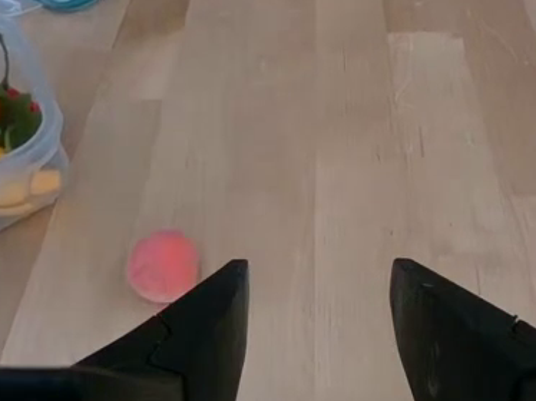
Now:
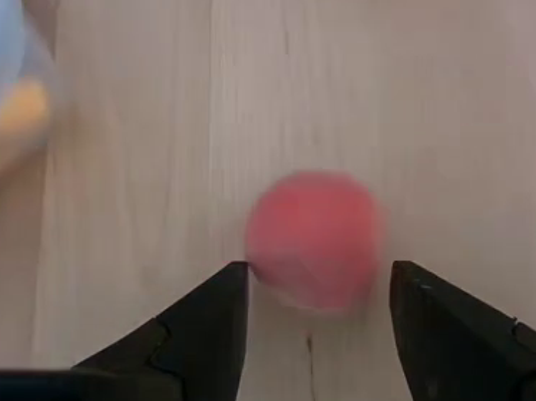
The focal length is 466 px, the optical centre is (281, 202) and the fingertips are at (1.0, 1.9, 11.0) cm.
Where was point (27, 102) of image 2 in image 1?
[51, 180]
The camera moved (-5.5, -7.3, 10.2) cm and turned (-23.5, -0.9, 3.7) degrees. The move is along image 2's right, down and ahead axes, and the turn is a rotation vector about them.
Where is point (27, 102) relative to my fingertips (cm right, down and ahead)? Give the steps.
Same point in image 1: (51, 180)
Lens distortion: small
With the camera's turn undone = (51, 180) rotated by (23.5, 0.9, -3.7) degrees = (29, -9)
Disparity in y = -9 - 102 = -111 px
Pixels from centre = -9 - 202 = -211 px
Depth = (focal length * move down - pixels from centre * move ahead) / disparity = (466 * (-7.3) - (-211) * 10.2) / (-111) = (-3401.8 - (-2152.2)) / (-111) = -1249.6 / (-111) = 11.3 cm
Right of the camera = (x - centre x) * depth / focal length = (27 - 281) * 11.3 / 466 = -6.2 cm
Down from the camera = (y - centre y) * depth / focal length = (102 - 202) * 11.3 / 466 = -2.4 cm
Offset = (right, down, depth) - fingertips = (-6.2, -2.4, 11.3) - (1.0, 1.9, 11.0) = (-7.2, -4.3, 0.3) cm
Between the fingers? no
